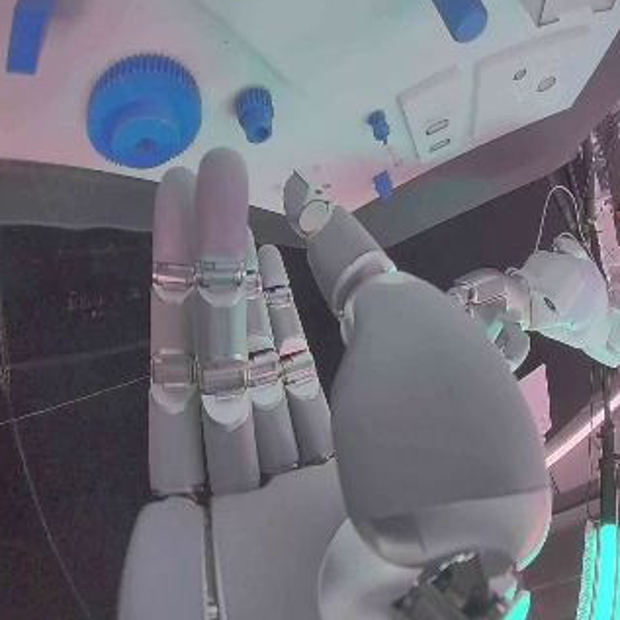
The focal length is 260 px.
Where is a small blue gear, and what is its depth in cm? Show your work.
Location: (255, 112)
Opposite edges: (254, 87), (254, 143)
Apparent size = 143 − 87 = 56 px
Physical size ≈ 2.8 cm
Depth = focal length × physical size / apparent size = 260 × 2.8 / 56 = 13.0 cm
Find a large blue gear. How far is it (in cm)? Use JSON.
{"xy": [141, 108], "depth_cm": 8.8}
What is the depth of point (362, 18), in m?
0.10
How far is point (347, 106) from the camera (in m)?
0.17
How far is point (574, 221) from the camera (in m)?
0.59
